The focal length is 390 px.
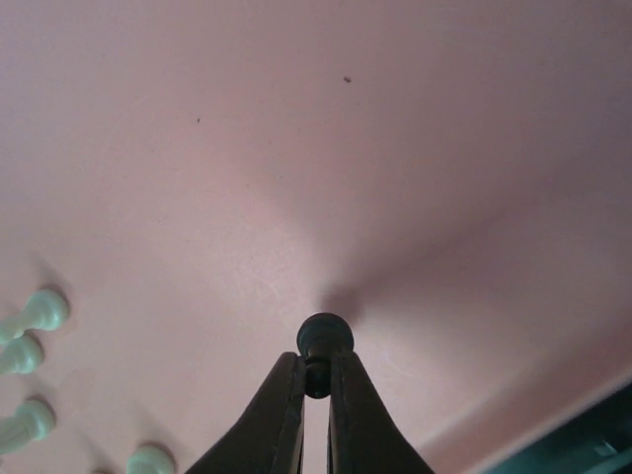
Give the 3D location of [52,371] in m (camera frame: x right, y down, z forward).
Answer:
(-0.109, 0.056, 0.158)

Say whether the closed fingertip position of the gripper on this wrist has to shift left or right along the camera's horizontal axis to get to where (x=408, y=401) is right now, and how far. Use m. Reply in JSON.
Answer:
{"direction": "right", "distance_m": 0.027}

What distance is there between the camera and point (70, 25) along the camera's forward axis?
4.51 inches

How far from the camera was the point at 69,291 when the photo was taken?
14.4 cm

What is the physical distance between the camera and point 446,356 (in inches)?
4.32

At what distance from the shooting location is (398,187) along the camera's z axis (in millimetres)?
102

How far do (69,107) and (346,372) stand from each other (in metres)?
0.118

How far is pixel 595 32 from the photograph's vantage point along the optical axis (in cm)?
8.2

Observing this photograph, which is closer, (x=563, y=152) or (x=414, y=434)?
(x=563, y=152)

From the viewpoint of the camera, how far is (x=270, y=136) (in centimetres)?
10.7

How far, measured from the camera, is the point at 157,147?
0.386ft

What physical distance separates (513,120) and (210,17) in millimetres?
82

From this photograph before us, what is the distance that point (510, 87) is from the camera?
0.089m

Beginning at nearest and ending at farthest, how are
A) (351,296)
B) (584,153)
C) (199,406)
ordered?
(584,153) → (351,296) → (199,406)

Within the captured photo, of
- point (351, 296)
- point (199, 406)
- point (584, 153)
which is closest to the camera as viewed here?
point (584, 153)

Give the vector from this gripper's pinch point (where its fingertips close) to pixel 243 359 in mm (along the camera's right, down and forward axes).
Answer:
(-26, 8, 35)

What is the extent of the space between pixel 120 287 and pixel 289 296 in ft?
0.209

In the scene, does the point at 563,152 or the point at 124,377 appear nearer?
the point at 563,152

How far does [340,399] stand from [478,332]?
0.055 metres

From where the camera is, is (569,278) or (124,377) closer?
(569,278)

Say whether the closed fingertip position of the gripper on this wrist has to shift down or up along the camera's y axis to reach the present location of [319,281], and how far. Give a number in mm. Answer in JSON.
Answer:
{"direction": "up", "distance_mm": 20}

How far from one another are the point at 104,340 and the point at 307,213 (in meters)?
0.097

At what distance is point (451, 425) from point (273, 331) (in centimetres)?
6.1

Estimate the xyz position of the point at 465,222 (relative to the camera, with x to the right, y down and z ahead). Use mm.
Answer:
(38, -4, 99)

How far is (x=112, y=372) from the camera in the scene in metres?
0.149

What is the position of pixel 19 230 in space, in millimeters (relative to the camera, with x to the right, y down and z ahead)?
(-110, -2, 142)

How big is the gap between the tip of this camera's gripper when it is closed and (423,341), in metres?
0.033
